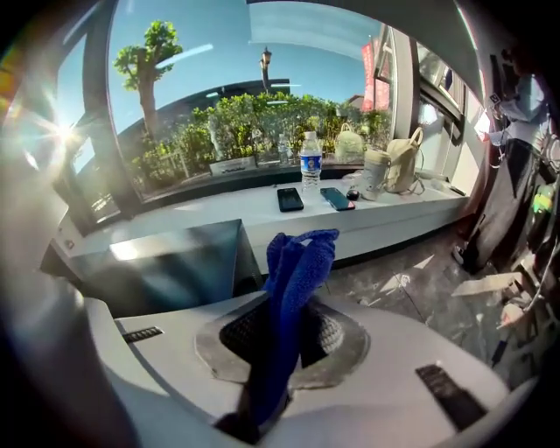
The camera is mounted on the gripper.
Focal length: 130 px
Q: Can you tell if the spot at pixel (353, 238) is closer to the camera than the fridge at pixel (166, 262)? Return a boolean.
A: false
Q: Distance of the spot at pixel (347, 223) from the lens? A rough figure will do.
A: About 45 cm from the camera.
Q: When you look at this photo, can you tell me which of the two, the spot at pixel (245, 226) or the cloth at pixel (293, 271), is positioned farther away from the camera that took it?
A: the spot at pixel (245, 226)
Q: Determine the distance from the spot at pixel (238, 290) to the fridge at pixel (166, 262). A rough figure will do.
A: They're about 13 cm apart.
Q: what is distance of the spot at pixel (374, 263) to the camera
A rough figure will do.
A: I'd estimate 67 cm.
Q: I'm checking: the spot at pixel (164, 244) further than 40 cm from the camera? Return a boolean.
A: false
